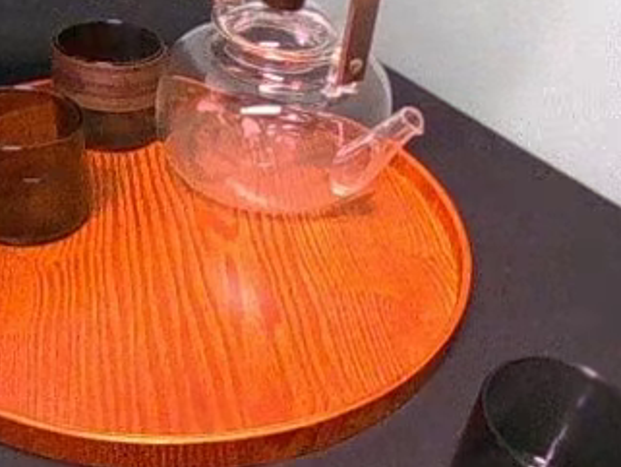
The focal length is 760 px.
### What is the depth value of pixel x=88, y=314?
36.8 centimeters.

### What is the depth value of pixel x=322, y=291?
40.5 centimeters.

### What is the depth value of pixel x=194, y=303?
38.5 centimeters.

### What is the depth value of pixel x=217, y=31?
44.8 centimeters.

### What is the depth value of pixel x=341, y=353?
36.8 centimeters.

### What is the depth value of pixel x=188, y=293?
39.0 centimeters.

